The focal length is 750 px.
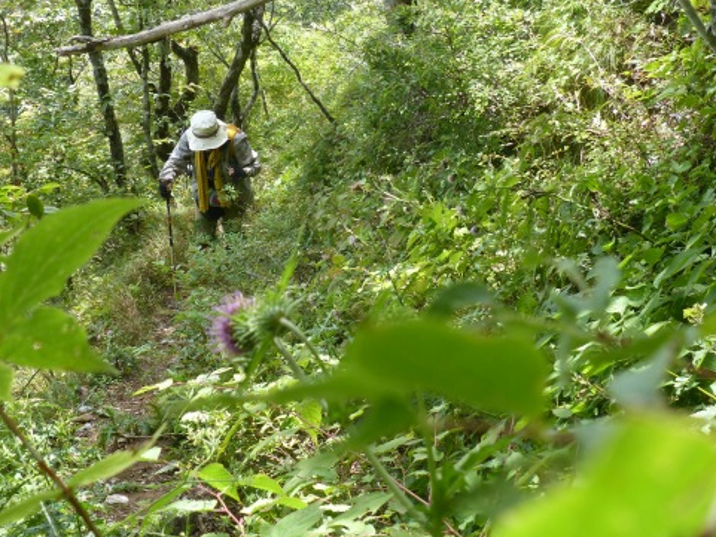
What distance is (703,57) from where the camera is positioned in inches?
143

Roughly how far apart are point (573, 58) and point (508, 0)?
8.19ft

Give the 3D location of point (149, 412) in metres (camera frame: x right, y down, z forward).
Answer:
(-1.25, 0.86, 4.46)

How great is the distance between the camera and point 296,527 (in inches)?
51.7

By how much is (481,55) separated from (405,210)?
2408 millimetres

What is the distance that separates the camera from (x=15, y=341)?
0.35 metres

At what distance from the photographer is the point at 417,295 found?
3.23 m

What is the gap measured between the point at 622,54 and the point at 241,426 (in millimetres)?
3433

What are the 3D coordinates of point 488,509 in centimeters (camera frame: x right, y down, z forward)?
(6, 11, 35)

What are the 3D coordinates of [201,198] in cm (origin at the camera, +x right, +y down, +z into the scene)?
(-165, -74, 787)

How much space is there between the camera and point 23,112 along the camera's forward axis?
29.6ft

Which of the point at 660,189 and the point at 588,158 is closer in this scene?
the point at 660,189

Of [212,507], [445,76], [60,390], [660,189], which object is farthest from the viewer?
[445,76]

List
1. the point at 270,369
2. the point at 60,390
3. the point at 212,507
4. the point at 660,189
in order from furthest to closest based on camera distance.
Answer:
the point at 60,390 → the point at 270,369 → the point at 660,189 → the point at 212,507

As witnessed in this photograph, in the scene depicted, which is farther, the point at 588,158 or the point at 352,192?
the point at 352,192

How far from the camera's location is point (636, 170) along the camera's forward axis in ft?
11.9

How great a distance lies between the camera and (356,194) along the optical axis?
17.7ft

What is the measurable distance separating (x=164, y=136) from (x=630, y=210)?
9.57m

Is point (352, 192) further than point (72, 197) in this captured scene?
No

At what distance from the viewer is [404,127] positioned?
6847 millimetres

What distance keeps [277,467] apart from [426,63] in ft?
14.4

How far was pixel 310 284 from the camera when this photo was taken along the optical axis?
4.64 meters

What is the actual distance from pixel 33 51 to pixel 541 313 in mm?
7717
